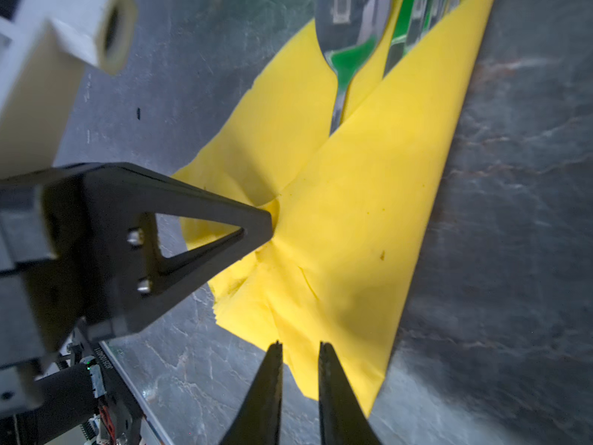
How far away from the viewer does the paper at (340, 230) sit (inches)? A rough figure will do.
4 in
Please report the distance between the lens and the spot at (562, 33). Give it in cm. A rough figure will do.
8 cm
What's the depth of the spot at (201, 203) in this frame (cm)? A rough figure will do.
12 cm
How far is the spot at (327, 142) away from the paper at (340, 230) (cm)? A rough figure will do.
4 cm
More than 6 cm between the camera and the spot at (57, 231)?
yes
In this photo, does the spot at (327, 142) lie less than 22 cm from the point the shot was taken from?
yes
